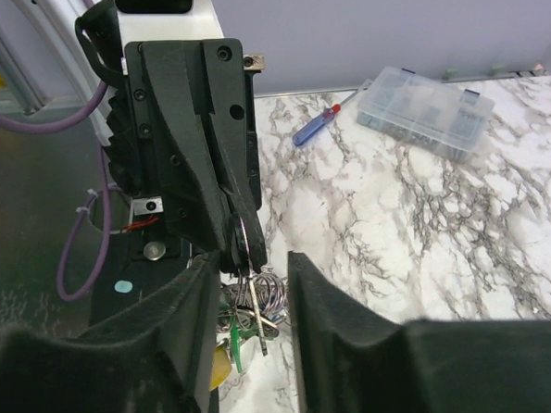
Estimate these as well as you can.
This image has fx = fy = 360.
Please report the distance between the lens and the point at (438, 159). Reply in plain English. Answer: From where the picture was taken, the point at (438, 159) is about 60.5 cm away.
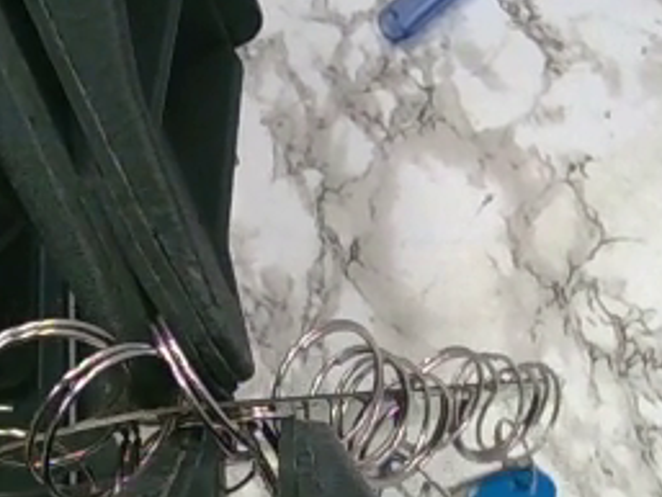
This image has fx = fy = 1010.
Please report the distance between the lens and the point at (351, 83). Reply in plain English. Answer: From where the picture was taken, the point at (351, 83) is about 54.1 cm away.
